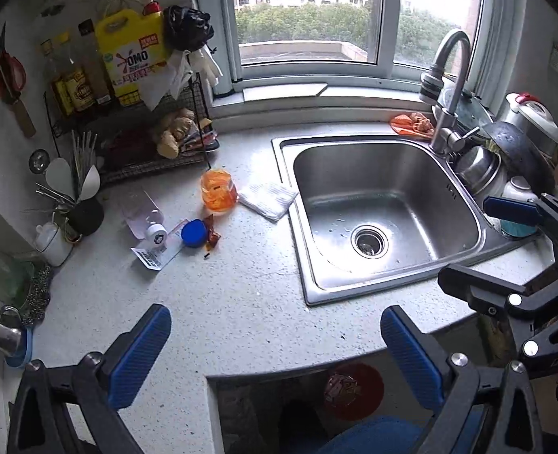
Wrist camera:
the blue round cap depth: 390 millimeters
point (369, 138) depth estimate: 583 millimeters
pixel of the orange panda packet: no orange panda packet in view
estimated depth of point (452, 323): 297 millimeters
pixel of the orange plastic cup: (218, 191)
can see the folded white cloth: yes
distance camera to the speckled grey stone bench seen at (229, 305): 336 millimeters
